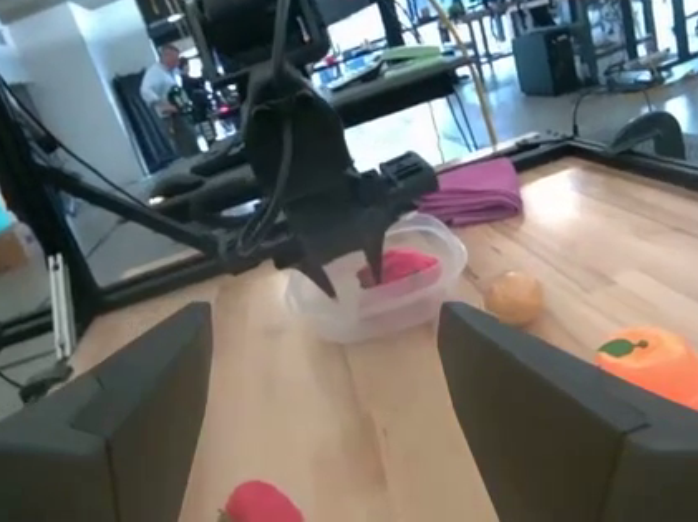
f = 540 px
The red toy strawberry at x=251, y=494 lies to the gripper's left.
The orange toy fruit at x=649, y=357 lies to the gripper's right.
Aligning the fingers with the orange toy fruit at x=649, y=357, as seen in the wrist camera, takes a vertical move of 113 millimeters down.
Ignoring sideways offset, the orange toy fruit at x=649, y=357 is ahead of the fingertips along the approach axis by 152 millimeters.
Viewed through the wrist-mounted camera, the red toy strawberry at x=251, y=494 is displaced vertically from the gripper's boresight by 202 millimeters down.
